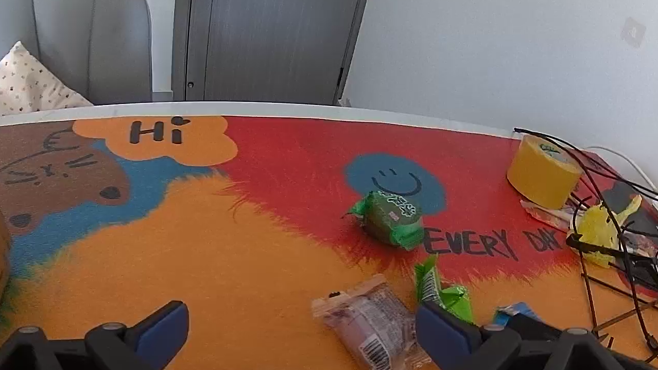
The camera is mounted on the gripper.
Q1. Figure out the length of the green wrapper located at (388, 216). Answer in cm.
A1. 4.9

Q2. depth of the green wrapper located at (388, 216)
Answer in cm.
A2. 24.3

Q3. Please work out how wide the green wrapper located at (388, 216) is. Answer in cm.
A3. 3.3

